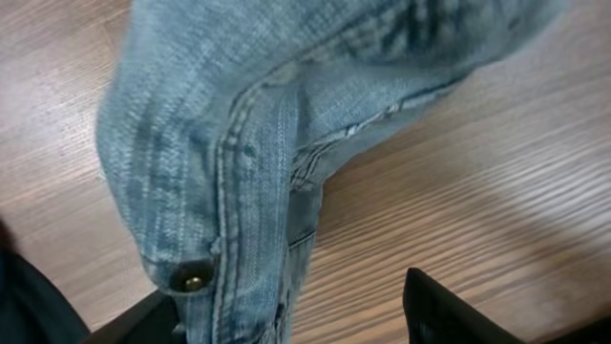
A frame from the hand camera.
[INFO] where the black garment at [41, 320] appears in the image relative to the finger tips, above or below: below
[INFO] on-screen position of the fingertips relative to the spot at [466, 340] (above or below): above
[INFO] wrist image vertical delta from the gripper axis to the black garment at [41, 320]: 0.160 m down
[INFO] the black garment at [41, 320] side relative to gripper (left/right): left
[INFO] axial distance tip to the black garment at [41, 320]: 0.111 m
